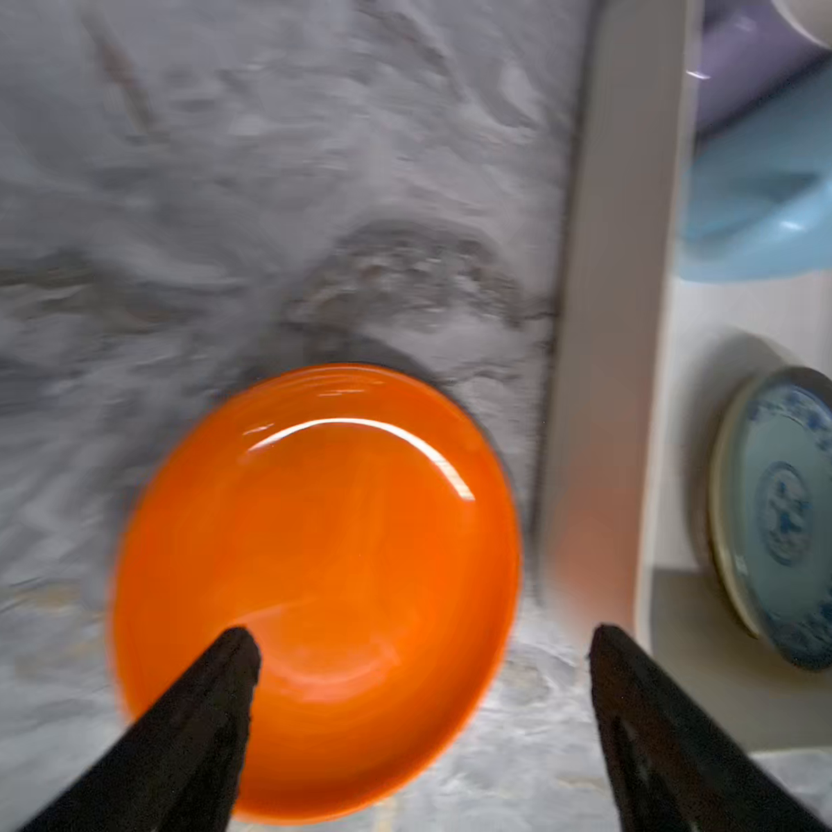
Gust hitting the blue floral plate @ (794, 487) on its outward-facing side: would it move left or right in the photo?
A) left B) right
A)
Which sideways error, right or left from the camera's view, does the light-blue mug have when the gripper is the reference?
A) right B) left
A)
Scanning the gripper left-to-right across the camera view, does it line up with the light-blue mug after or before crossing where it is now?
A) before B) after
B)
